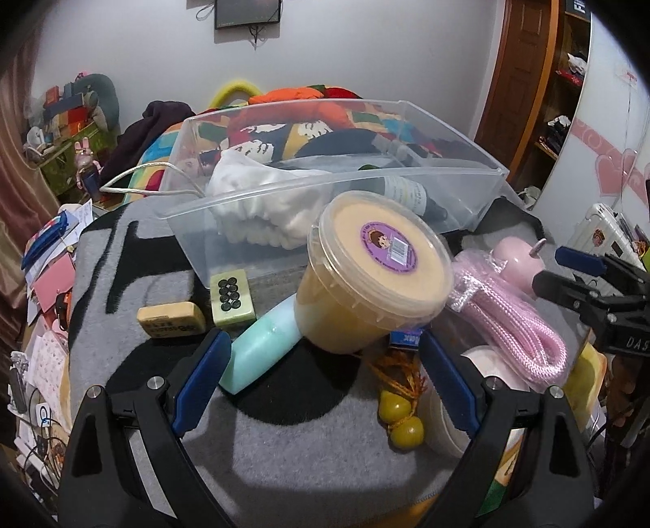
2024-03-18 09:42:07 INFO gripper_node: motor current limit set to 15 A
1. What depth does the camera see the point at (243, 295) at? A rough figure will do.
14 cm
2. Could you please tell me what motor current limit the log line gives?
15 A
3. How far back from the lens is the white bunched cloth at (260, 203)? A rough figure will do.
12 cm
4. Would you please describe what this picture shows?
A cluttered room is seen between dark gripper arms with blue pads, with a clear plastic bin, a lidded tub, pink cord and various small items on a grey and black patterned cloth.
5. What's the range from the camera to the mint-green smooth tube at (260, 349)? A rough figure will do.
12 cm
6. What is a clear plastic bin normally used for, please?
Storing and organising things.
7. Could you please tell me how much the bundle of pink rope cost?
Sorry, the photo can't show that.
